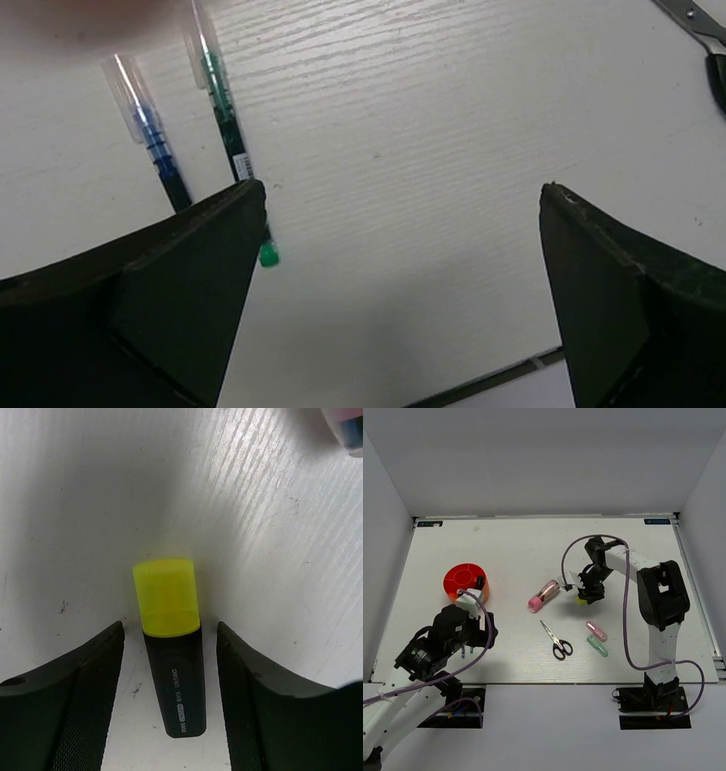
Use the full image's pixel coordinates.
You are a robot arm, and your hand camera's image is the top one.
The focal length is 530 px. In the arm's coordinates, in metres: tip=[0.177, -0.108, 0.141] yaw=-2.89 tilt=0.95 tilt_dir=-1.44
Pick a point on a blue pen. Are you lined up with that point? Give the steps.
Blue pen: at (143, 127)
Going straight down, the gripper lands at: (368, 179)
Gap right in the picture ~ -0.114 m
Gap up in the picture ~ 0.027 m
Picture right, in the arm's axes = (cos(yaw), sin(yaw)) = (cos(-2.89), sin(-2.89)) = (-0.969, -0.249)
Picture up, in the arm's axes = (-sin(yaw), cos(yaw)) = (0.249, -0.969)
Move = gap right * picture right + gap up * picture up = -0.114 * (-0.969, -0.249) + 0.027 * (0.249, -0.969) = (0.117, 0.002) m
Goal = tip + move = (0.177, -0.108) + (0.117, 0.002) = (0.294, -0.106) m
Length of the move = sqrt(0.117**2 + 0.002**2) = 0.117 m
Lined up (within 0.02 m)? 0.117 >= 0.02, so no
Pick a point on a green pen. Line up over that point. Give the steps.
Green pen: at (218, 104)
Going straight down, the gripper lands at: (368, 179)
Gap right in the picture ~ -0.077 m
Gap up in the picture ~ 0.039 m
Picture right, in the arm's axes = (cos(yaw), sin(yaw)) = (cos(-2.89), sin(-2.89)) = (-0.969, -0.249)
Picture up, in the arm's axes = (-sin(yaw), cos(yaw)) = (0.249, -0.969)
Move = gap right * picture right + gap up * picture up = -0.077 * (-0.969, -0.249) + 0.039 * (0.249, -0.969) = (0.084, -0.019) m
Goal = tip + move = (0.177, -0.108) + (0.084, -0.019) = (0.261, -0.127) m
Length of the move = sqrt(0.084**2 + (-0.019)**2) = 0.086 m
Lined up before moving (within 0.02 m)? 0.086 >= 0.02, so no
